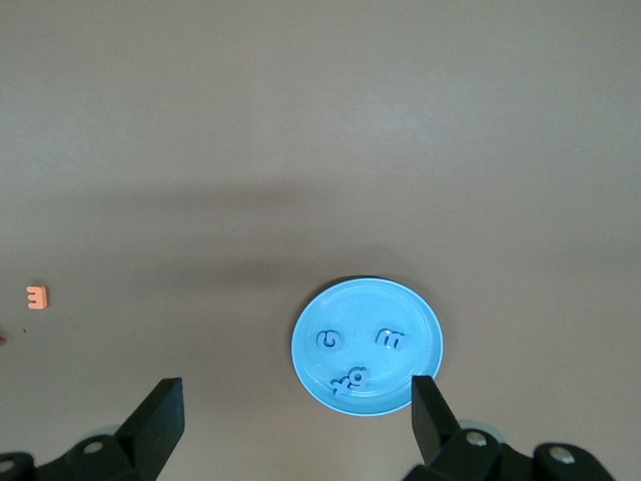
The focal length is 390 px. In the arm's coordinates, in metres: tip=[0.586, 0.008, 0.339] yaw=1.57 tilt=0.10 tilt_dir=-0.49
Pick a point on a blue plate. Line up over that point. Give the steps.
Blue plate: at (368, 335)
Going straight down, the gripper lands at: (324, 234)
Gap right in the picture ≈ 0.058 m
Gap up in the picture ≈ -0.137 m
Picture right, in the arm's axes = (cos(yaw), sin(yaw)) = (cos(1.57), sin(1.57)) = (0.001, 1.000)
Picture up, in the arm's axes = (-sin(yaw), cos(yaw)) = (-1.000, 0.001)
Move = gap right × picture right + gap up × picture up = 0.058 × (0.001, 1.000) + (-0.137) × (-1.000, 0.001) = (0.137, 0.058) m
Goal = tip + move = (0.586, 0.008) + (0.137, 0.058) = (0.723, 0.066) m
Length of the move = √(0.137² + 0.058²) = 0.149 m
Lined up before moving (within 0.02 m)? 0.149 ≥ 0.02, so no
